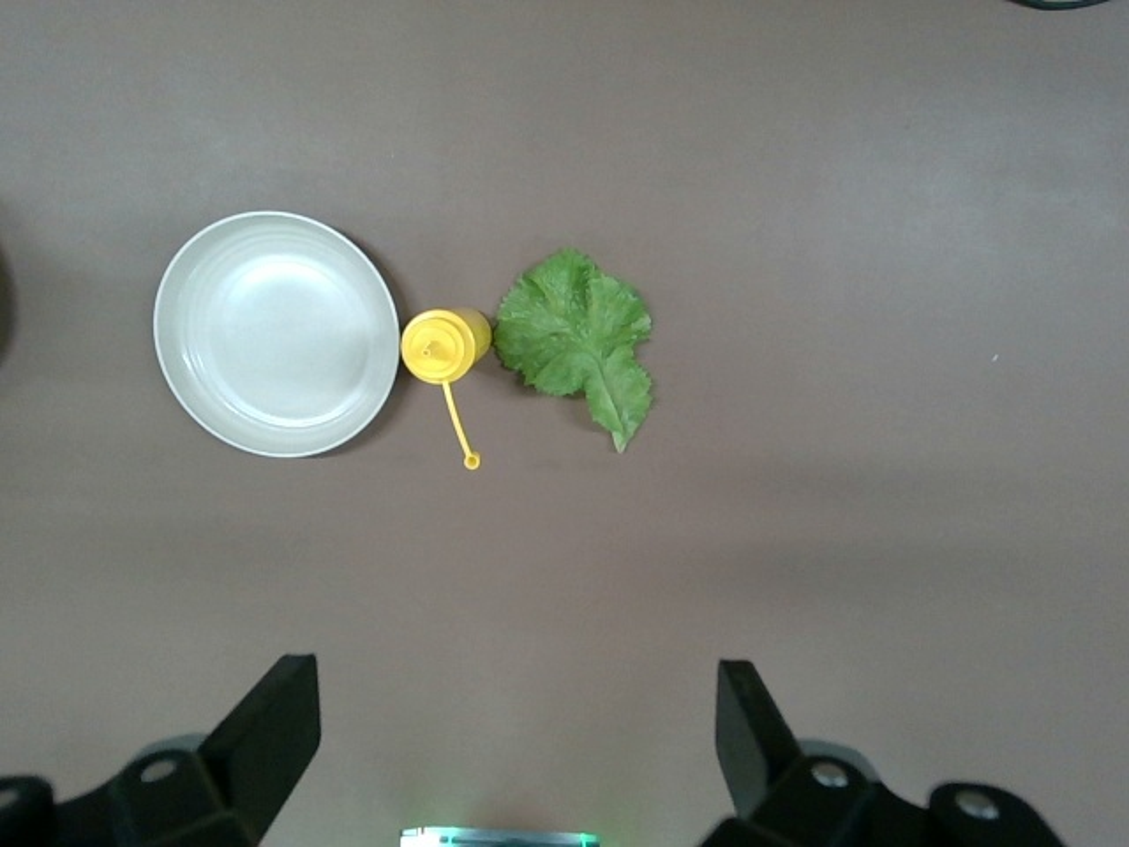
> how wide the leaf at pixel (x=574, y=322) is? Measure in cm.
roughly 14.1 cm
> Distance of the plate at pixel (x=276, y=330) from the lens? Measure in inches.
roughly 22.4 in
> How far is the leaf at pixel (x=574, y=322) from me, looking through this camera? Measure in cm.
roughly 56.5 cm
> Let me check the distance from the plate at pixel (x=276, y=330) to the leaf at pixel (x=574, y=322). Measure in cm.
roughly 24.9 cm
